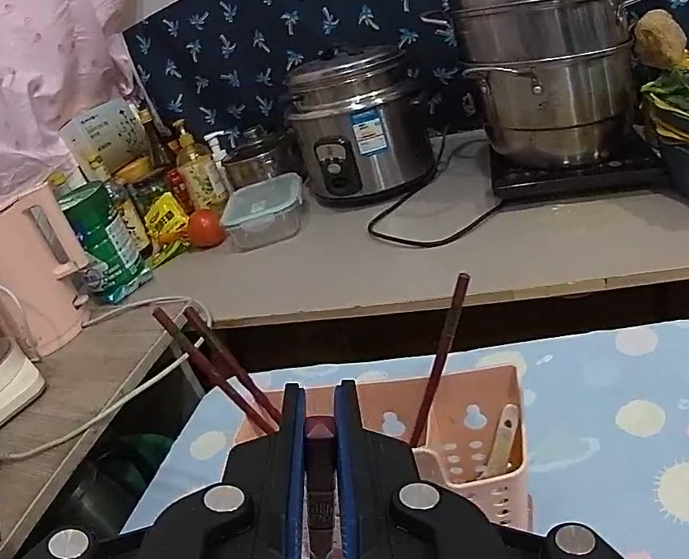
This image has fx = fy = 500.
range to the point at 177,542:
6.4 centimetres
real distance the point at 371,192 to the point at 313,287:
25.2 centimetres
farther from camera (the point at 490,300 vs the point at 525,208):
the point at 525,208
the point at 313,287 distance to camera:
70.0 centimetres
farther from lens, the point at 365,407 or the point at 678,276:
the point at 678,276
estimated depth of the point at 371,192:
86.9 centimetres
Euclidean distance the point at 365,407 to the point at 525,208:
49.6 centimetres
